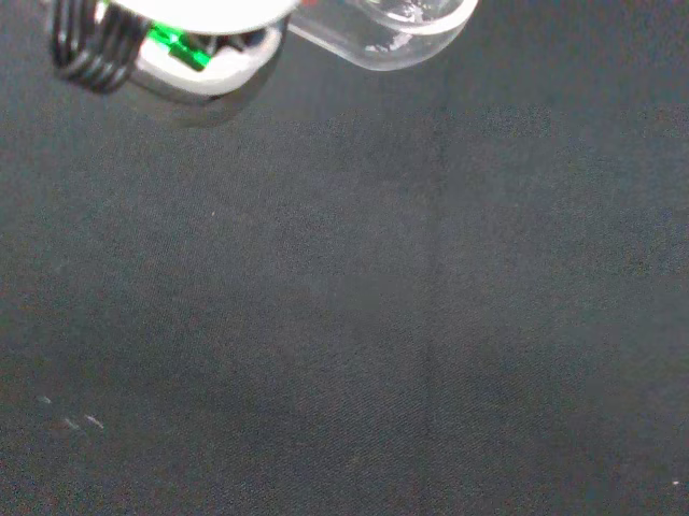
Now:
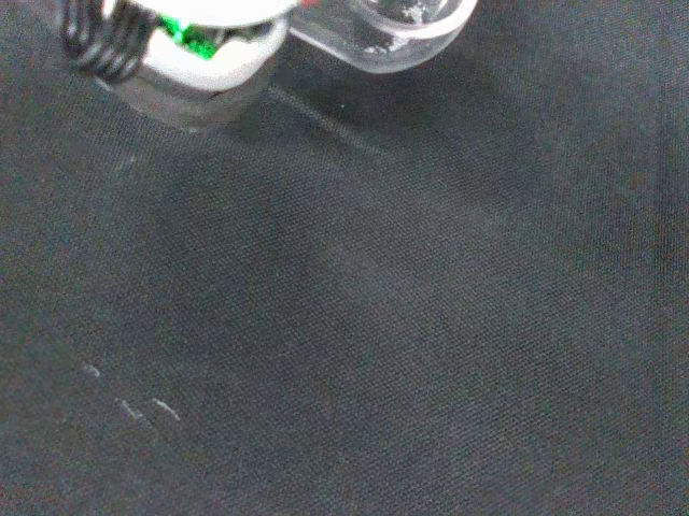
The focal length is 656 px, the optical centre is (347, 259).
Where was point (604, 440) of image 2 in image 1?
[390, 425]
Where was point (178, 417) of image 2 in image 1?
[103, 428]
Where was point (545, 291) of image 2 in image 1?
[353, 330]
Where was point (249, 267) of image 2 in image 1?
[150, 327]
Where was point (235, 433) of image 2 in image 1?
[142, 437]
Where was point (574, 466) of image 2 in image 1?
[369, 443]
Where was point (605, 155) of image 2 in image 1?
[398, 235]
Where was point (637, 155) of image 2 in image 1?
[421, 233]
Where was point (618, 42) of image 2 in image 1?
[411, 155]
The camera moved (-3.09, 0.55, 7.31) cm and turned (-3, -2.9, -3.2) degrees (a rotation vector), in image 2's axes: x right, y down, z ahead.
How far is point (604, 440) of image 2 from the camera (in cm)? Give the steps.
Same point in image 1: (390, 425)
Lens distortion: small
With the camera's turn undone = (390, 425) rotated by (3, 2.9, 3.2) degrees = (414, 393)
Shift in x = 414 - 604 = -190 px
Pixels from centre = 414 - 347 = 67 px
Depth = (focal length × move right - pixels from centre × move ahead) / shift = (656 × (-3.09) - 67 × 7.31) / (-190) = (-2027.04 - 489.77) / (-190) = -2516.81 / (-190) = 13.2 cm
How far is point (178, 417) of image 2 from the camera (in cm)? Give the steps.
Same point in image 1: (103, 428)
Lens distortion: small
With the camera's turn undone = (103, 428) rotated by (3, 2.9, 3.2) degrees = (135, 377)
Shift in x = 135 - 178 = -43 px
Pixels from centre = 135 - 347 = -212 px
Depth = (focal length × move right - pixels from centre × move ahead) / shift = (656 × (-3.09) - (-212) × 7.31) / (-43) = (-2027.04 - (-1549.72)) / (-43) = -477.32 / (-43) = 11.1 cm
